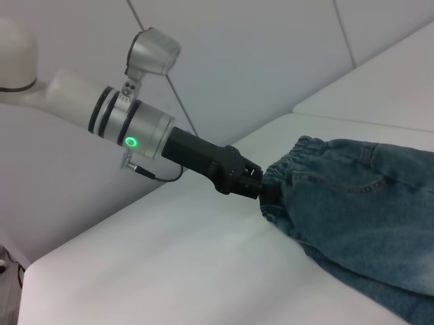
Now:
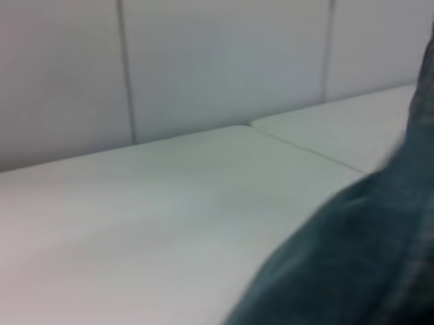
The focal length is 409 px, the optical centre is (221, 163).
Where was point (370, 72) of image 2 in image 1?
[392, 19]
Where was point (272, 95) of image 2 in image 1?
[305, 77]
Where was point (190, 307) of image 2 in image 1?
[246, 253]
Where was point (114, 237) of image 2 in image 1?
[200, 226]
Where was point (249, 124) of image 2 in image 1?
[292, 110]
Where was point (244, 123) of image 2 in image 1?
[288, 108]
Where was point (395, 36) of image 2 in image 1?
out of view
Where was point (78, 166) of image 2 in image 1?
[172, 185]
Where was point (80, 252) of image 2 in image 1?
[181, 240]
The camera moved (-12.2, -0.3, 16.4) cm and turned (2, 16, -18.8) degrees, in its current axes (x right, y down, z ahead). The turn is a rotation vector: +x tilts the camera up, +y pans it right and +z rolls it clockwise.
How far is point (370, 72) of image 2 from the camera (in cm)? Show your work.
Match in image 1: (392, 19)
Lens distortion: small
Without the rotation = (392, 19) rotated by (-2, -16, 18.8) degrees = (301, 85)
Shift in x = 301 - 370 = -69 px
Pixels from centre = 301 - 221 = 80 px
Depth = (focal length · move right - pixels from centre · move ahead) / shift = (409 · (-12.2) - 80 · 16.4) / (-69) = (-4989.8 - 1312) / (-69) = -6301.8 / (-69) = 91.3 cm
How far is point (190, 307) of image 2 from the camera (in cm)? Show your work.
Match in image 1: (246, 253)
Lens distortion: small
Without the rotation = (246, 253) rotated by (-2, -16, 18.8) degrees = (98, 255)
Shift in x = 98 - 190 = -92 px
Pixels from centre = 98 - 221 = -123 px
Depth = (focal length · move right - pixels from centre · move ahead) / shift = (409 · (-12.2) - (-123) · 16.4) / (-92) = (-4989.8 - (-2017.2)) / (-92) = -2972.6 / (-92) = 32.3 cm
